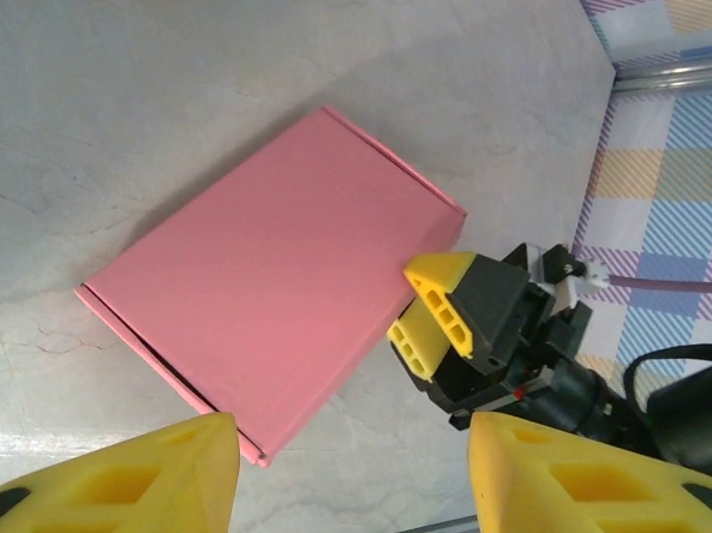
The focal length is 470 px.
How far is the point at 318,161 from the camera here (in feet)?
0.995

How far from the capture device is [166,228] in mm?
264

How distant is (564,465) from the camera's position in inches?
2.79

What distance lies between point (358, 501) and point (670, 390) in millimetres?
309

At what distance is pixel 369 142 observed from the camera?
1.041 feet

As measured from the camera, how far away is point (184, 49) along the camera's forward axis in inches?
10.91

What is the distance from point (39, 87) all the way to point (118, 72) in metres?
0.040

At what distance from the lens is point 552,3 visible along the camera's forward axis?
58.5 centimetres

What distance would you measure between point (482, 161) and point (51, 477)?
512 mm

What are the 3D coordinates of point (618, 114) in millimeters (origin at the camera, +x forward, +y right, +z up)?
(820, 460, 266)

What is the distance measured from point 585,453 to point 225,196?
0.809 ft

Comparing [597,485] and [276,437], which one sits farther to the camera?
[276,437]

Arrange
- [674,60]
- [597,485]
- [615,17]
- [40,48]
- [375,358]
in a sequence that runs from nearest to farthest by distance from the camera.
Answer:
1. [597,485]
2. [40,48]
3. [375,358]
4. [615,17]
5. [674,60]

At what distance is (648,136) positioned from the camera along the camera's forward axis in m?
0.780

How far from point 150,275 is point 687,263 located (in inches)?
29.64

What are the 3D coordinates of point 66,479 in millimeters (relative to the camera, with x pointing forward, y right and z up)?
(65, -41, -30)

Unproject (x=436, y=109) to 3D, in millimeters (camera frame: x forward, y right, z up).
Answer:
(453, 77, 151)

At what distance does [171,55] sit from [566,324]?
0.896ft

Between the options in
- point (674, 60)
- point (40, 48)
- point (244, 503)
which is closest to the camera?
point (40, 48)

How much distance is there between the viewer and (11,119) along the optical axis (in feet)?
0.736

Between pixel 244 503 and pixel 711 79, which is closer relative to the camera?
pixel 244 503

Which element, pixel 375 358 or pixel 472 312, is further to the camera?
pixel 375 358

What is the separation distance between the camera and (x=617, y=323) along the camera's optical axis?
2.425 feet
